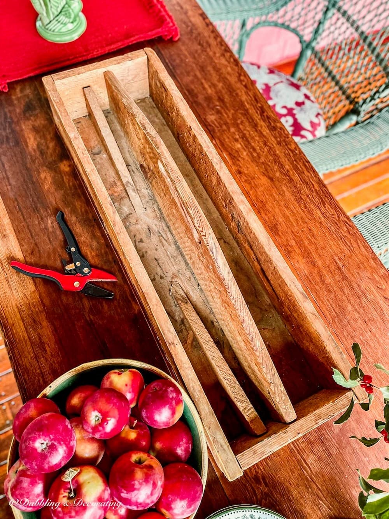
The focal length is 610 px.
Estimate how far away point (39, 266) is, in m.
1.129
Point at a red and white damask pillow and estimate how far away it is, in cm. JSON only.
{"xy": [288, 102], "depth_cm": 171.5}
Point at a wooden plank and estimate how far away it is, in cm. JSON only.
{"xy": [143, 285], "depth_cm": 102.8}
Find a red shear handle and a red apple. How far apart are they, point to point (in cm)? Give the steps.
Red shear handle: pixel (63, 278), depth ≈ 111.2 cm
Red apple: pixel (48, 443), depth ≈ 81.3 cm
Gap across the image ≈ 21.4 cm
Depth gap = 111.2 - 81.3 = 29.9 cm
Distance = √(gap across the image² + depth gap²) = √(21.4² + 29.9²) = 36.8 cm
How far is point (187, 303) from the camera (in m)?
1.108
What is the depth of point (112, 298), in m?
1.122
